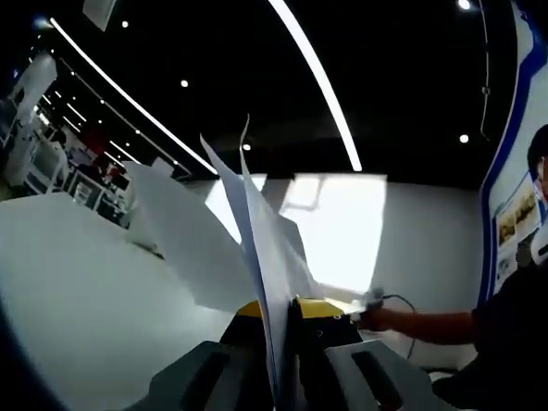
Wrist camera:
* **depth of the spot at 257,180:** 4.09 meters.
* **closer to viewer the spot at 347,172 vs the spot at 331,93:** The spot at 331,93.
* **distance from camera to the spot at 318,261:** 2.61 meters.
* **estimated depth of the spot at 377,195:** 2.58 meters.
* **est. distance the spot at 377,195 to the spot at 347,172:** 0.68 meters.
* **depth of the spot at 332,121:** 2.41 meters.
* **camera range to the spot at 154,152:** 4.76 meters.
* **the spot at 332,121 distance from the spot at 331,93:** 0.82 meters.
